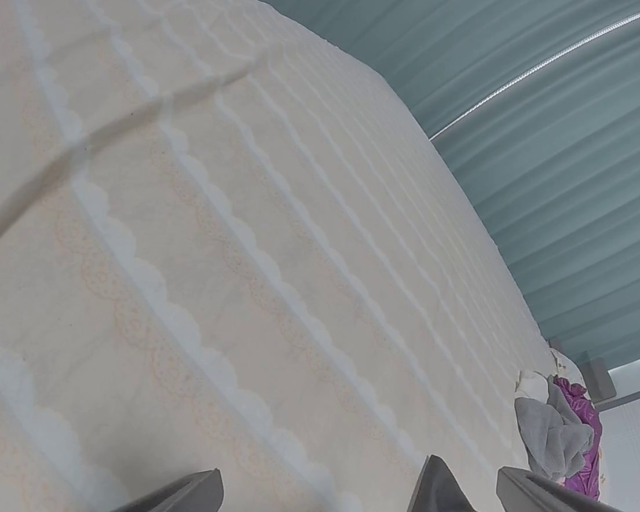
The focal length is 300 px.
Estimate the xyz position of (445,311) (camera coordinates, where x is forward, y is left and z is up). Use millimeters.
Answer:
(380, -170, -71)

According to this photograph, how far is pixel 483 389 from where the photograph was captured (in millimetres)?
348

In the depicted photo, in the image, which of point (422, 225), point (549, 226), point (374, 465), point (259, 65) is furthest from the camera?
point (549, 226)

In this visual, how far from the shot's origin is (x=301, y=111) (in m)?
0.388

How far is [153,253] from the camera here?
15.6cm

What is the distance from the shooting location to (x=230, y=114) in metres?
0.276

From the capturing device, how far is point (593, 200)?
112.4 centimetres

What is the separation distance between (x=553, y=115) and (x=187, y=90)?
62.35 inches

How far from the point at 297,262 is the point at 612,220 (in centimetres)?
168.0

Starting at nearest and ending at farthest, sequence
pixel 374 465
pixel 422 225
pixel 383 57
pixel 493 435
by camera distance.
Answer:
pixel 374 465 → pixel 493 435 → pixel 422 225 → pixel 383 57

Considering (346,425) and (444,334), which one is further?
(444,334)

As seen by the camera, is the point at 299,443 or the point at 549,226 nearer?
the point at 299,443

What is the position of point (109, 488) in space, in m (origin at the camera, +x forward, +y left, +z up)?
(0.081, 0.086, -0.082)

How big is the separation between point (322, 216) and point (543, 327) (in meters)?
1.753

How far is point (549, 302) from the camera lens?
1360 millimetres

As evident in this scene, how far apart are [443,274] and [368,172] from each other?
193 mm

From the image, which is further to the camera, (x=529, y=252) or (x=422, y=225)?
(x=529, y=252)

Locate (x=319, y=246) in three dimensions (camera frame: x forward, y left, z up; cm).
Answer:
(25.9, 0.1, 0.8)

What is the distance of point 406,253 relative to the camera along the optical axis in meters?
0.382

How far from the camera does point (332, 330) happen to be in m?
0.214

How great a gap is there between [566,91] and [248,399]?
1.728 m

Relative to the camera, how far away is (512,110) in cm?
124.3

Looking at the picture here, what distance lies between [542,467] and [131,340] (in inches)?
22.77
